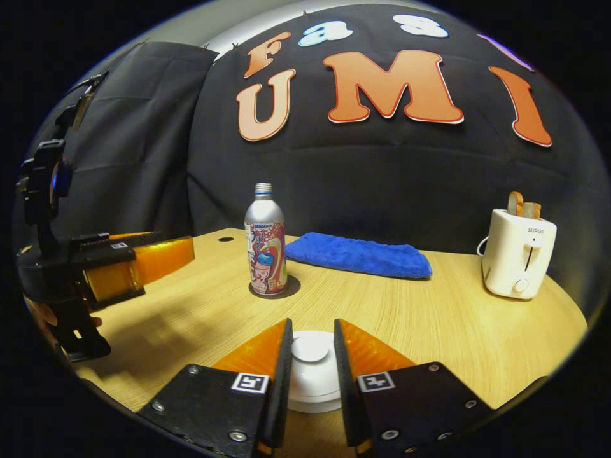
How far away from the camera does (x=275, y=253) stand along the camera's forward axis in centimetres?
31.7

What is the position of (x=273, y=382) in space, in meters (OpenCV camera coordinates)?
(-0.015, 0.078, 0.066)

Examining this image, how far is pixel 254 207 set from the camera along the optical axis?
303mm

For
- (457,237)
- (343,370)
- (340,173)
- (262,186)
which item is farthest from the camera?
(340,173)

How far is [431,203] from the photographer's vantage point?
439 mm

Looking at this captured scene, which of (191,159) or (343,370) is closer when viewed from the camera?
(343,370)

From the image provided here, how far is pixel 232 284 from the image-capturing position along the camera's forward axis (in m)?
0.371

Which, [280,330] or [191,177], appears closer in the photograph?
[280,330]

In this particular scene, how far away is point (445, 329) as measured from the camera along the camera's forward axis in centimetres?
19.5

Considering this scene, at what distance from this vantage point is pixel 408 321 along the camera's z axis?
0.233 metres

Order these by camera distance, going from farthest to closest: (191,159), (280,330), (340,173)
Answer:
(191,159), (340,173), (280,330)

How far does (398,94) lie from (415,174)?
0.835 feet

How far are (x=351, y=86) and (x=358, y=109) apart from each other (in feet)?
0.308

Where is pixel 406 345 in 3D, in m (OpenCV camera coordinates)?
(0.121, 0.159, 0.185)

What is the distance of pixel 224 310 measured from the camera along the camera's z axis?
0.932ft

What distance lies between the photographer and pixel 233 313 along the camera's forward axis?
275 millimetres

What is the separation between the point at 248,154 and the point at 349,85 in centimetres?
46.1

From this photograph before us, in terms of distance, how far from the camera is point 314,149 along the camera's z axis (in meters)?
0.569

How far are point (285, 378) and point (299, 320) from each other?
0.642 ft

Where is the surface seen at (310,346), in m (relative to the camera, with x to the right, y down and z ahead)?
(0.003, 0.089, 0.115)

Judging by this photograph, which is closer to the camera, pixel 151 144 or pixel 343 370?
pixel 343 370

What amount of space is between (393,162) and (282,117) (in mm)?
408

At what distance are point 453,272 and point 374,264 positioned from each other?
0.190 m
